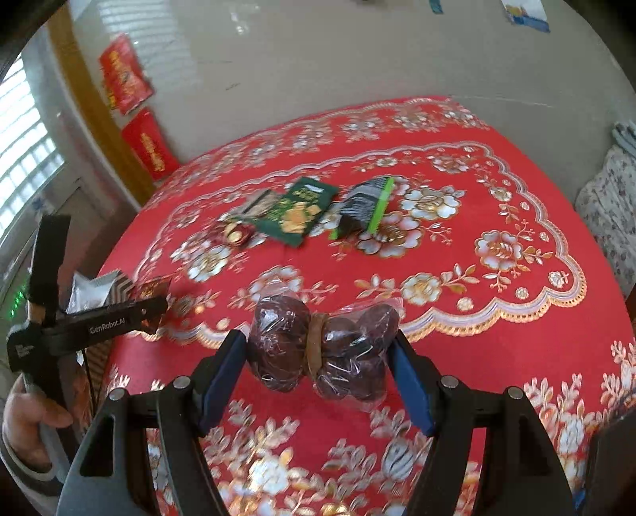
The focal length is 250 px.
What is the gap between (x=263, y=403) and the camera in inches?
5.92

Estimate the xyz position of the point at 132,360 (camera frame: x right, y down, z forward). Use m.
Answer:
(-0.210, 0.106, 0.209)

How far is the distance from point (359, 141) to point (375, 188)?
20.6cm

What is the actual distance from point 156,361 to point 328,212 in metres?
0.243

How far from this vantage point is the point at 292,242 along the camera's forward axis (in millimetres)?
236

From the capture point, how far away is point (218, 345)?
0.192 metres

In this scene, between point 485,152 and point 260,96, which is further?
point 260,96

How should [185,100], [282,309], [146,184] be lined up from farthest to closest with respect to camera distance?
[146,184] → [185,100] → [282,309]

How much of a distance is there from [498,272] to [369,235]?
12.0 centimetres

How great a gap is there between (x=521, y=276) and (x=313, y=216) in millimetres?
204

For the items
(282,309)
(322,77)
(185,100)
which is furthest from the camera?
(185,100)

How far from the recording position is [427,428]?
0.197ft

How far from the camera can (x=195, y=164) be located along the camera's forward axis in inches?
23.27

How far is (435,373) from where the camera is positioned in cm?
7.7

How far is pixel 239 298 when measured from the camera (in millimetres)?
219

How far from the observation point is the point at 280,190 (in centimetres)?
32.2

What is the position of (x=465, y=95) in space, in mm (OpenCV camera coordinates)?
(386, -445, 423)

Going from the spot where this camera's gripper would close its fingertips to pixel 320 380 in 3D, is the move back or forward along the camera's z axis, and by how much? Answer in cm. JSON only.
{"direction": "back", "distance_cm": 2.5}

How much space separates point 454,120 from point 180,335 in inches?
20.80

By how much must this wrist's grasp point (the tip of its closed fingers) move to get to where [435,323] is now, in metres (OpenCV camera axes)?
(0.081, 0.001, 0.021)

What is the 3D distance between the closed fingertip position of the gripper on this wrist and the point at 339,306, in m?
0.057

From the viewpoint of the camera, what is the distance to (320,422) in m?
0.132

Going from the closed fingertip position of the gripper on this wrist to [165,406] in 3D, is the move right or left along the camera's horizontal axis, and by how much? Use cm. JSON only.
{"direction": "left", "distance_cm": 4.8}

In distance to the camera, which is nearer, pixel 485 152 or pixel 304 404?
pixel 304 404

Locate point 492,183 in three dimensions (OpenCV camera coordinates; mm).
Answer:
(199, -94, 210)

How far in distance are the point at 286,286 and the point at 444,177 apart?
8.44 inches

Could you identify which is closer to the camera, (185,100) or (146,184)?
(185,100)
